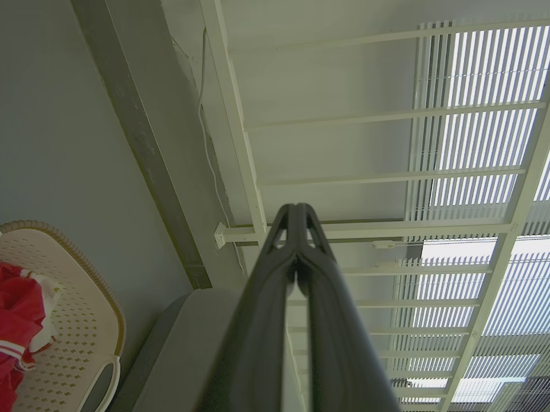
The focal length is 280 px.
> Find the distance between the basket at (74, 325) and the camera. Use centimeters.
46.5 centimeters
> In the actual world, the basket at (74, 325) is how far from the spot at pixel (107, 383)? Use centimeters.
20.3 centimeters
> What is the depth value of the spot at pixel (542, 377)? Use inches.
55.6 inches
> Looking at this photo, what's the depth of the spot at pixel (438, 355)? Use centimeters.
127.8 centimeters
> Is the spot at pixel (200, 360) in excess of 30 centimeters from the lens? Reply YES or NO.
YES
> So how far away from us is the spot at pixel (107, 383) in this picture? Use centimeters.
57.8 centimeters
